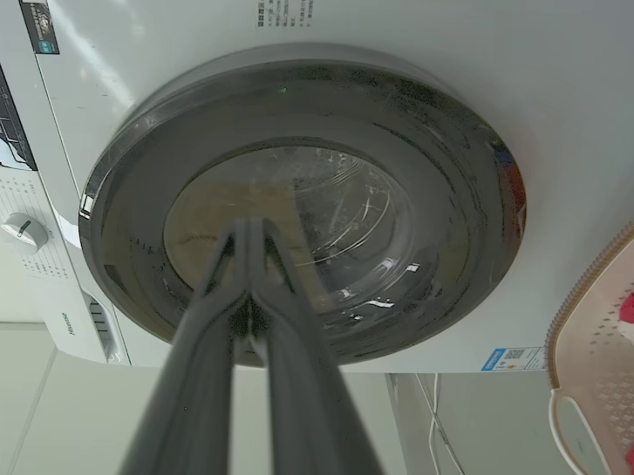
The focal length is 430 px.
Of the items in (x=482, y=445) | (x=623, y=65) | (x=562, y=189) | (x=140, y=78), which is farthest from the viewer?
(x=482, y=445)

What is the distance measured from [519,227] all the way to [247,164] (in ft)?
0.942

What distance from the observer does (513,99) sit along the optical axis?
1.427ft

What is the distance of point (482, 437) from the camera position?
1097 mm

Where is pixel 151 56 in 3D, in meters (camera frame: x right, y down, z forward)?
(-0.147, -0.162, 0.357)

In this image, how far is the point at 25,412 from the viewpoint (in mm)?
1114

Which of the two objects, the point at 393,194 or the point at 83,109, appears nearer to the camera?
the point at 83,109

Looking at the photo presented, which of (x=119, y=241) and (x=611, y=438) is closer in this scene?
(x=119, y=241)

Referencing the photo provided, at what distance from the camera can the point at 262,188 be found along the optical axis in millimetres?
497

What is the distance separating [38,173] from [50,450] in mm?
955

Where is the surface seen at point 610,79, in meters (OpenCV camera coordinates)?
(0.270, -0.148, 0.435)

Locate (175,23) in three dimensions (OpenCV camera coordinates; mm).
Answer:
(-119, -182, 341)

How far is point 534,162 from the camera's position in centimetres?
49.0

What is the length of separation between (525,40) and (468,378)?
0.946 m

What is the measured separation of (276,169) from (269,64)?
0.516 feet

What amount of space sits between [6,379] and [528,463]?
4.468 feet

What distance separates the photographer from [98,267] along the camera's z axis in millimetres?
462

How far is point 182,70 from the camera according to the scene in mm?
369

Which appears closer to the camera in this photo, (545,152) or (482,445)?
(545,152)

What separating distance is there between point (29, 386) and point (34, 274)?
864mm

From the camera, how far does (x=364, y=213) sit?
549mm

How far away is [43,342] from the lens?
4.277 ft

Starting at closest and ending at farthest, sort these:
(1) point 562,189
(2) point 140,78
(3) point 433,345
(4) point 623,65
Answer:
(2) point 140,78 → (4) point 623,65 → (1) point 562,189 → (3) point 433,345
